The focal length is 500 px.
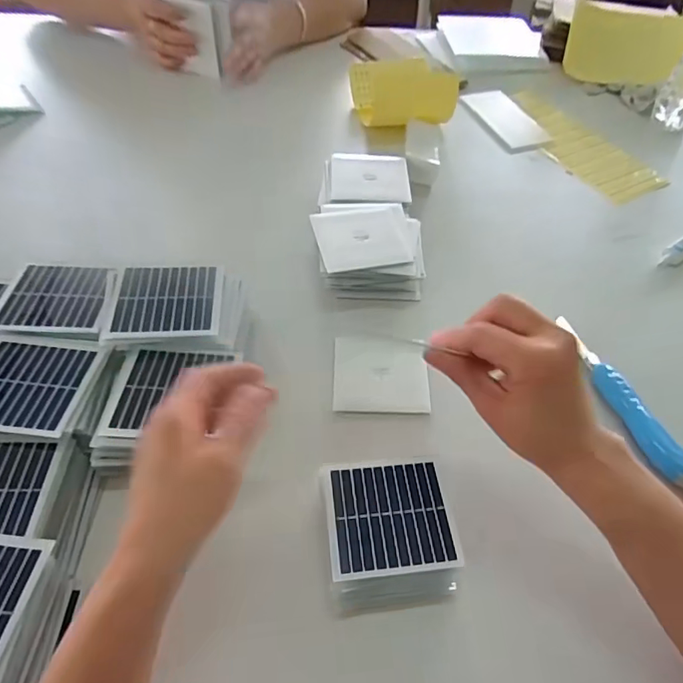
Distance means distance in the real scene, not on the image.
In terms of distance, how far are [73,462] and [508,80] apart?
35.31 inches

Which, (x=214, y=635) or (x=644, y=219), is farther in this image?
(x=644, y=219)

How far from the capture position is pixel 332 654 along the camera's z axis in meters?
0.347

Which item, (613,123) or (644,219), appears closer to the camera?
(644,219)

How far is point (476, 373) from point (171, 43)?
79.9cm

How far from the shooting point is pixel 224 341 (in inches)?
17.15

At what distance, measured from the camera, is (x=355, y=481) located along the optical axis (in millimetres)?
355

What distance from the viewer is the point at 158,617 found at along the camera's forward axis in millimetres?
251

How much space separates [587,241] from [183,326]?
21.02 inches

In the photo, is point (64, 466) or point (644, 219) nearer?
point (64, 466)

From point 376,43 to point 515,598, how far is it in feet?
3.190

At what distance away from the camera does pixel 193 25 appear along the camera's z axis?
0.849 m

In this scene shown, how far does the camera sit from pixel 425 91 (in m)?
0.728

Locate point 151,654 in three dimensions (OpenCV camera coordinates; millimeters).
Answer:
(-101, 168, 250)

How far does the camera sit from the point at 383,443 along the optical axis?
0.420 meters

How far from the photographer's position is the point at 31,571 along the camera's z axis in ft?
1.018

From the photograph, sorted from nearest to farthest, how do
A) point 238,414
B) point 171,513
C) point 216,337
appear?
point 171,513
point 238,414
point 216,337

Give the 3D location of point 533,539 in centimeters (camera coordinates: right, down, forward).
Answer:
(14.5, 15.1, 34.4)

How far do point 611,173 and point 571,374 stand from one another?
0.562 meters

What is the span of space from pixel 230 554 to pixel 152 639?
112mm

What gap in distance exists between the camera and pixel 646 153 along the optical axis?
0.867 metres

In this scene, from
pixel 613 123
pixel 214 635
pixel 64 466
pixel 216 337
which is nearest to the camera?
pixel 214 635

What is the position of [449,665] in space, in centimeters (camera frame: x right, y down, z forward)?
(8.1, 24.6, 33.6)
